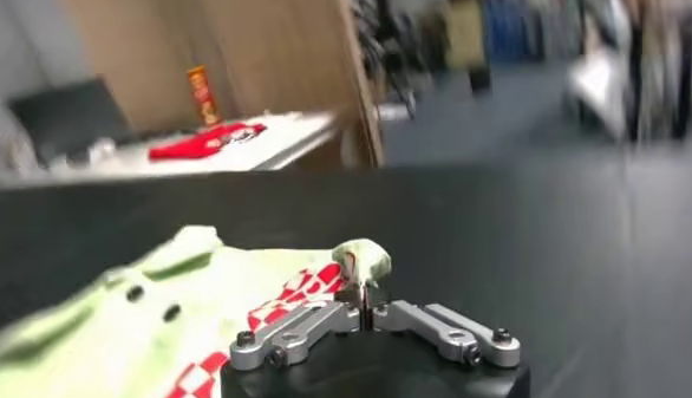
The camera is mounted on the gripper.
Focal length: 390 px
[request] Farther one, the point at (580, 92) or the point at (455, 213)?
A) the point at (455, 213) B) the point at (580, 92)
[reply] B
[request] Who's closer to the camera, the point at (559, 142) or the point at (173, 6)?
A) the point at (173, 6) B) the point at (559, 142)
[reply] A
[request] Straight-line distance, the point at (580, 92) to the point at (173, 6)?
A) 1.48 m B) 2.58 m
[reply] B
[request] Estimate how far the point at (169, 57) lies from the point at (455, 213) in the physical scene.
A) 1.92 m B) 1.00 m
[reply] A
